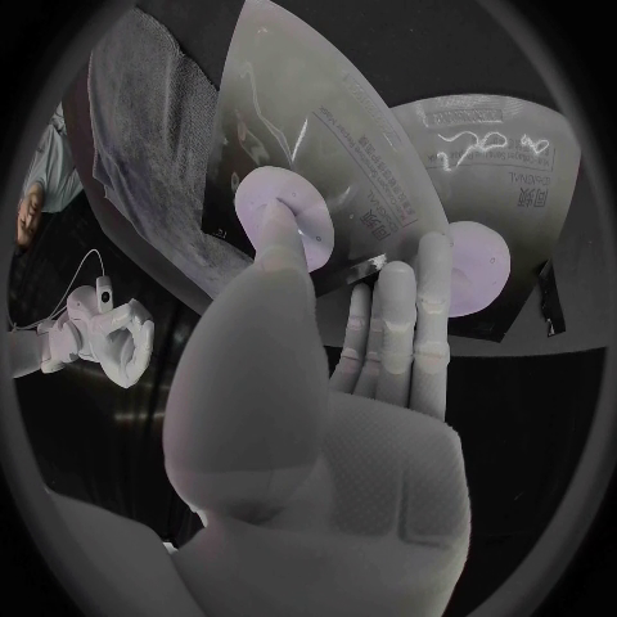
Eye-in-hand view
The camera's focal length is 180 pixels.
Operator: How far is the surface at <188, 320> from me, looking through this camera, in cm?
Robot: Around 108.1 cm.
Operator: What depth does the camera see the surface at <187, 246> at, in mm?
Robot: Close to 203 mm.
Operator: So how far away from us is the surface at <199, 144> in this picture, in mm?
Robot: 83 mm or so.
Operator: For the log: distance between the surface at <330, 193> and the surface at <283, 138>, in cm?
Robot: It comes to 3.7 cm.
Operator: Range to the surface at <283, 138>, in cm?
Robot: Somewhere near 7.5 cm.
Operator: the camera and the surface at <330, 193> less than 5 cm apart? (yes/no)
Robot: No.
